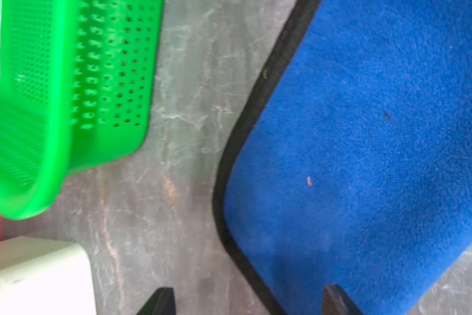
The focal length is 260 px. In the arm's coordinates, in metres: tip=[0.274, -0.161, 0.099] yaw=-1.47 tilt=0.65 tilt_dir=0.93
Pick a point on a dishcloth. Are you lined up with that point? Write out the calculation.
Dishcloth: at (424, 99)
Spot straight below the gripper: (314, 225)
Error right in the picture ~ 0.059 m
Error up in the picture ~ 0.072 m
Picture right, in the arm's axes = (cos(yaw), sin(yaw)) = (cos(-1.47), sin(-1.47)) = (0.101, -0.995)
Picture up, in the arm's axes = (-sin(yaw), cos(yaw)) = (0.995, 0.101)
Move = error right * picture right + error up * picture up = 0.059 * (0.101, -0.995) + 0.072 * (0.995, 0.101) = (0.078, -0.051) m
New position = tip + move = (0.274, -0.161) + (0.078, -0.051) = (0.352, -0.212) m
Distance to move = sqrt(0.078**2 + (-0.051)**2) = 0.093 m
Lined up (within 0.02 m)? 0.093 >= 0.02, so no
